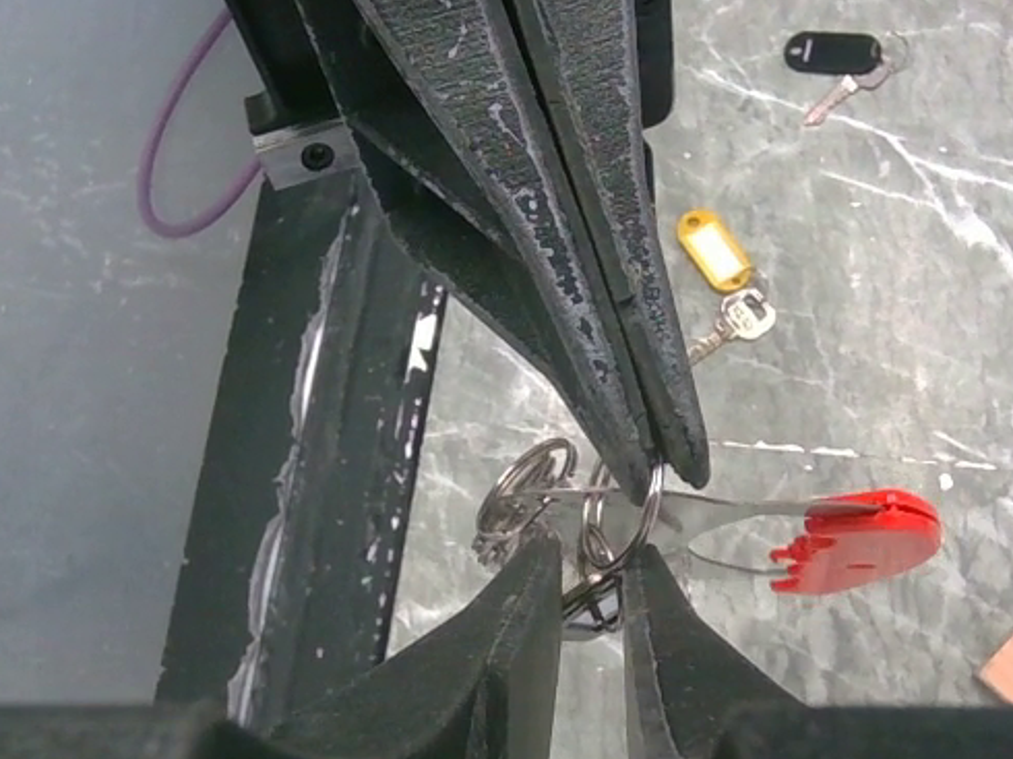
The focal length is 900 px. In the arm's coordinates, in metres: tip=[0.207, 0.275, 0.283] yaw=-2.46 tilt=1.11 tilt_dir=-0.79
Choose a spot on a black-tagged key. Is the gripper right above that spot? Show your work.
Black-tagged key: pixel (830, 52)
Going straight down, the gripper lands at: (724, 625)
Error right in the image ≈ 0.061 m
Error up in the image ≈ 0.286 m
Image right, in the arm's axes = (cos(yaw), sin(yaw)) = (cos(-2.46), sin(-2.46)) = (-0.777, -0.630)
Image up, in the arm's axes = (-sin(yaw), cos(yaw)) = (0.630, -0.777)
Move = error right × image right + error up × image up = 0.061 × (-0.777, -0.630) + 0.286 × (0.630, -0.777) = (0.133, -0.261) m
New position = tip + move = (0.207, 0.275) + (0.133, -0.261) = (0.340, 0.014) m
Distance to move = √(0.133² + (-0.261)²) = 0.293 m
Lined up (within 0.02 m)? 0.293 ≥ 0.02, so no
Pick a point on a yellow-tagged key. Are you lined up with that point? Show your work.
Yellow-tagged key: pixel (718, 253)
Going straight down, the gripper lands at: (724, 625)
Error right in the image ≈ 0.002 m
Error up in the image ≈ 0.180 m
Image right, in the arm's axes = (cos(yaw), sin(yaw)) = (cos(-2.46), sin(-2.46)) = (-0.777, -0.630)
Image up, in the arm's axes = (-sin(yaw), cos(yaw)) = (0.630, -0.777)
Move = error right × image right + error up × image up = 0.002 × (-0.777, -0.630) + 0.180 × (0.630, -0.777) = (0.112, -0.141) m
New position = tip + move = (0.207, 0.275) + (0.112, -0.141) = (0.319, 0.134) m
Distance to move = √(0.112² + (-0.141)²) = 0.180 m
Lined up (within 0.02 m)? 0.180 ≥ 0.02, so no
